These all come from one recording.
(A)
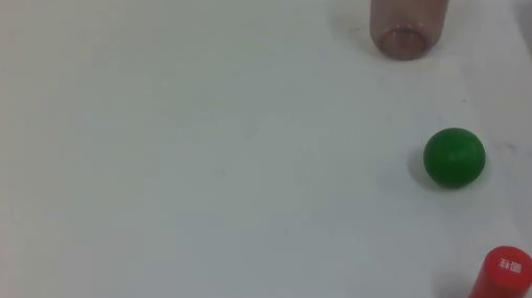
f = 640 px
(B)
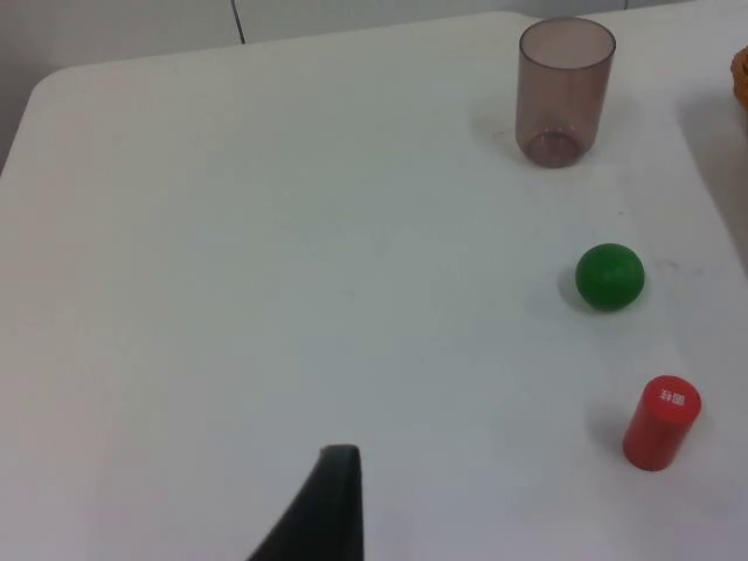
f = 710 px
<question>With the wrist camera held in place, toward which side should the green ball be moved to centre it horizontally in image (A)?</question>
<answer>Left</answer>
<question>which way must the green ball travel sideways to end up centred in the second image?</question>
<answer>Left</answer>
